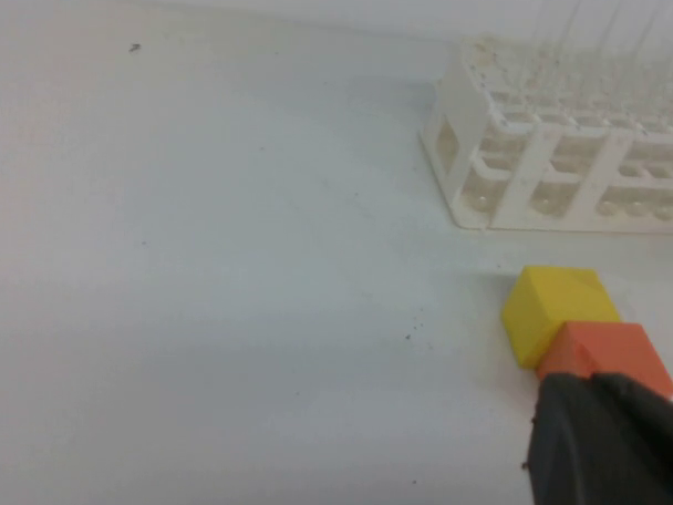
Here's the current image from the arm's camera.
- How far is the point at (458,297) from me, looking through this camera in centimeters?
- 33.5cm.
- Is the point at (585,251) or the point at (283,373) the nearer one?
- The point at (283,373).
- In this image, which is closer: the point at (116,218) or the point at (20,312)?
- The point at (20,312).
